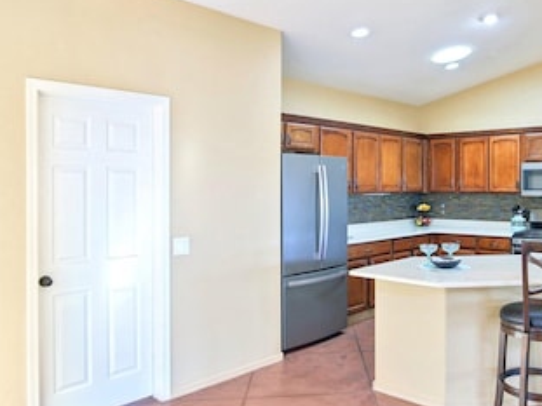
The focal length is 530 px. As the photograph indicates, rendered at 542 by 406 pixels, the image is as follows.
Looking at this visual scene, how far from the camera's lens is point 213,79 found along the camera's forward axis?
13.9 ft

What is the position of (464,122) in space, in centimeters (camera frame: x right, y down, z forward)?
(267, -111, 697)

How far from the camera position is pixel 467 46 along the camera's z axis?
5.33 m

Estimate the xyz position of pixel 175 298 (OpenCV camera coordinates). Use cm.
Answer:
(-65, 69, 406)

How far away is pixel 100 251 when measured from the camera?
12.6 ft

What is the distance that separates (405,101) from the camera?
7186 millimetres

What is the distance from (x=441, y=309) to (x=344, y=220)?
6.51 ft

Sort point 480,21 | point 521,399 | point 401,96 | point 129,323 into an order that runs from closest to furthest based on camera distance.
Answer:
point 521,399 → point 129,323 → point 480,21 → point 401,96

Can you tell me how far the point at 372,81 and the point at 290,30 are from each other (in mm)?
1885

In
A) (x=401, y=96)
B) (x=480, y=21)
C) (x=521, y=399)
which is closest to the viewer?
(x=521, y=399)

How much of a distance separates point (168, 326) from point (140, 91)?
65.3 inches

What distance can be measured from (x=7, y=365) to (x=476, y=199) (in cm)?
569

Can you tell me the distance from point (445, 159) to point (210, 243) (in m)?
4.17

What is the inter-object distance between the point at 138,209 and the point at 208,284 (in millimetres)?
763

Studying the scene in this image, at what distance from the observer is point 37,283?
3.50m

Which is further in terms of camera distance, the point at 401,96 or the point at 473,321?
the point at 401,96

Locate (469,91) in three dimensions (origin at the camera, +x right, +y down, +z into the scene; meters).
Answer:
(2.71, -1.53, 6.88)

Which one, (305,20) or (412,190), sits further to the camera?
(412,190)

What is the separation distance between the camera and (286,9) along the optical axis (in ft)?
13.8

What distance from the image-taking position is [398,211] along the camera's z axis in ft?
23.7

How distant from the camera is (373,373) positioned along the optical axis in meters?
4.23

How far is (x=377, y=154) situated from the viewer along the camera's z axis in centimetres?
654

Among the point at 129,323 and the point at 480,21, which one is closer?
the point at 129,323
